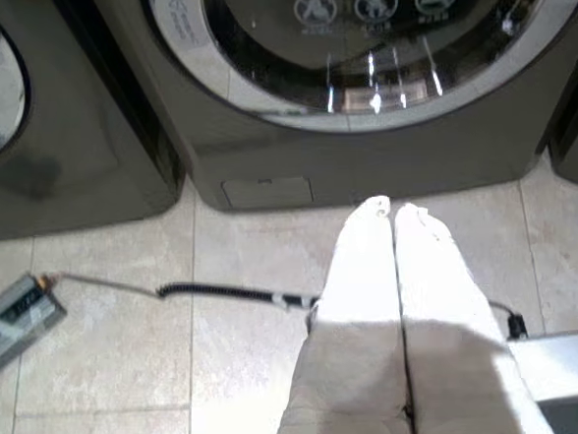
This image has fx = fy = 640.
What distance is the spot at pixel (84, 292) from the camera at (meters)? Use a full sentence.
The spot at pixel (84, 292) sits 1.301 meters from the camera.
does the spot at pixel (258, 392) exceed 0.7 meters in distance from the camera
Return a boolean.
true
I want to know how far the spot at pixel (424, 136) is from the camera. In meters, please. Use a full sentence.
The spot at pixel (424, 136) is at a depth of 1.088 meters.
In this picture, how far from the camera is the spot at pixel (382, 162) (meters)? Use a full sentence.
Measured from the camera, the spot at pixel (382, 162) is 1.154 meters away.
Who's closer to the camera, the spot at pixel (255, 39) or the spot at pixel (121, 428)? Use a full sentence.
Depth-wise, of the spot at pixel (255, 39) and the spot at pixel (121, 428), the nearer is the spot at pixel (255, 39).
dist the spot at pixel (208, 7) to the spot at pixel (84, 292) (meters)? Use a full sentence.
The distance from the spot at pixel (208, 7) to the spot at pixel (84, 292) is 0.705 meters.
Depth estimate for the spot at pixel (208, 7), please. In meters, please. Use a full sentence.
Measured from the camera, the spot at pixel (208, 7) is 0.815 meters away.
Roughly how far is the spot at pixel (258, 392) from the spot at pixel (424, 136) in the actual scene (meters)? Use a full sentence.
As the crow flies, the spot at pixel (258, 392) to the spot at pixel (424, 136) is 0.555 meters.
